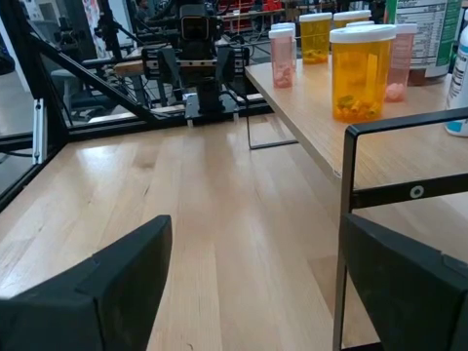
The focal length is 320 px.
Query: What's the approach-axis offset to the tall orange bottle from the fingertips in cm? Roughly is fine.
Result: 14 centimetres.
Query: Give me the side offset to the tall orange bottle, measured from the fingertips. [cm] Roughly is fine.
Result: Right 8 centimetres.
